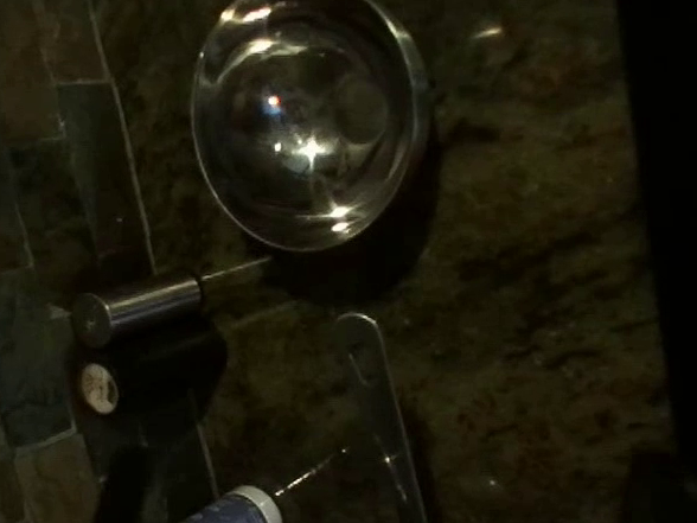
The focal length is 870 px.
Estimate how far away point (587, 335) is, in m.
0.404
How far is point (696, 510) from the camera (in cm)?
13.6
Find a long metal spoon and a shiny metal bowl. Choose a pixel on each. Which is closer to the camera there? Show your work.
Long metal spoon: at (359, 338), depth ~ 36.6 cm
Shiny metal bowl: at (312, 104), depth ~ 42.3 cm
Compare the depths: 36.6 < 42.3
Answer: long metal spoon
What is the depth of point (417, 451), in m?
0.477
